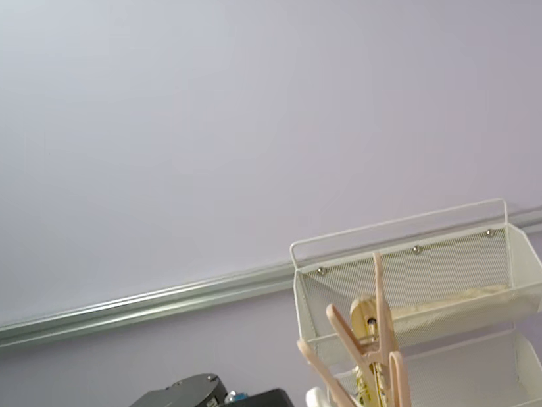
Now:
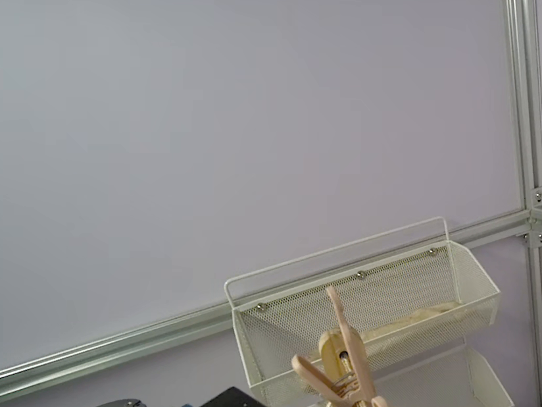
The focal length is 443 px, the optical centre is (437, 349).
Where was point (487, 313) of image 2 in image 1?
[536, 299]
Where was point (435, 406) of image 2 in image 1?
[478, 385]
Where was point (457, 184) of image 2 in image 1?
[523, 166]
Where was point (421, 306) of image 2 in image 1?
[474, 286]
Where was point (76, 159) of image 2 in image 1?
[175, 122]
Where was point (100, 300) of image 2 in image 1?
[186, 250]
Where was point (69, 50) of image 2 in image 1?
[176, 22]
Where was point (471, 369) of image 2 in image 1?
[518, 353]
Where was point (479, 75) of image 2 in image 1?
out of view
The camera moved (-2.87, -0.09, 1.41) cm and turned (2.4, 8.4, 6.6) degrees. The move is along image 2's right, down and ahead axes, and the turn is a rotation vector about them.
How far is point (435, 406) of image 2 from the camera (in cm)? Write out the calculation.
Match in image 1: (478, 385)
Lens distortion: small
With the camera's turn undone = (478, 385) rotated by (-2.4, -8.4, -6.6) degrees = (418, 402)
Disparity in x = 418 - 435 = -17 px
Pixels from centre = 418 - 437 = -19 px
Depth = (focal length × move right - pixels from centre × move ahead) / disparity = (443 × (-2.87) - (-19) × 1.41) / (-17) = (-1271.41 - (-26.79)) / (-17) = -1244.62 / (-17) = 73.2 cm
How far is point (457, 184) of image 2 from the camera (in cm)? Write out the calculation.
Match in image 1: (523, 166)
Lens distortion: small, but non-square pixels can throw off triangulation
Estimated depth ≈ 67.7 cm
